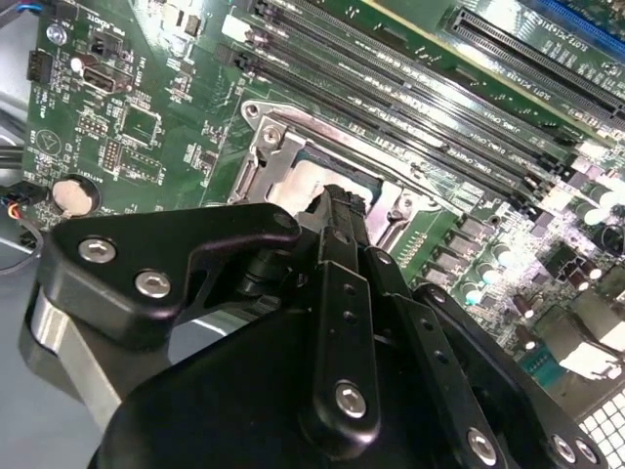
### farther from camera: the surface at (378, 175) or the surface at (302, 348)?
The surface at (378, 175)

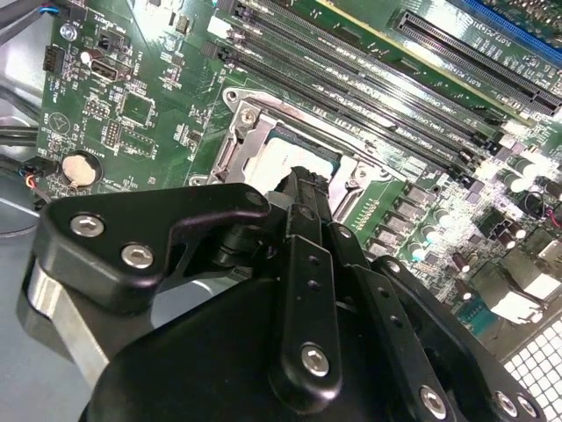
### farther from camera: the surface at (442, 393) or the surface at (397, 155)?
The surface at (397, 155)

